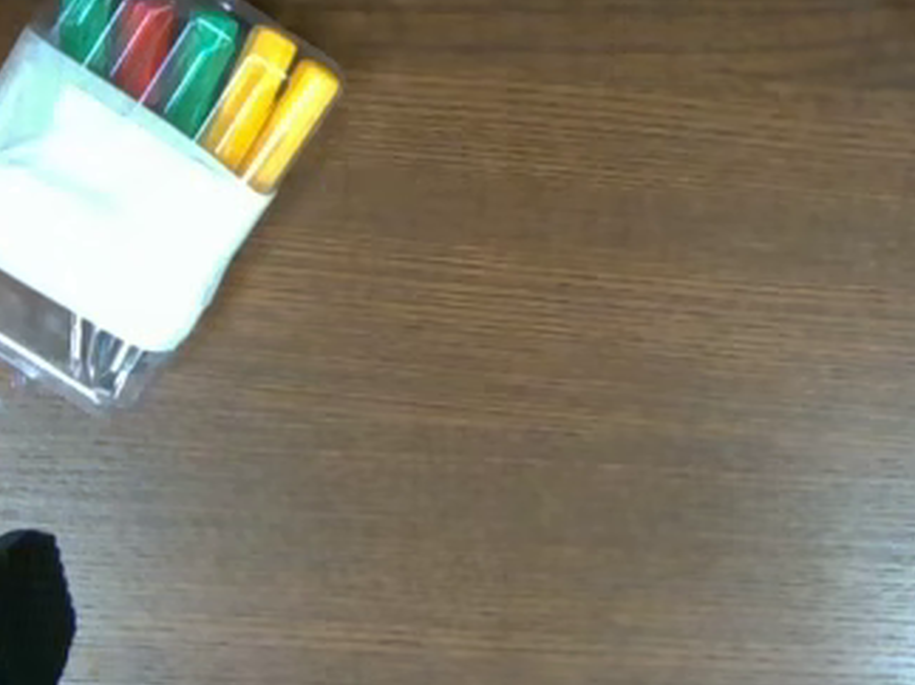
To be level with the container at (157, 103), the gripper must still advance 14 cm.
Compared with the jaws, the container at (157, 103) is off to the left.
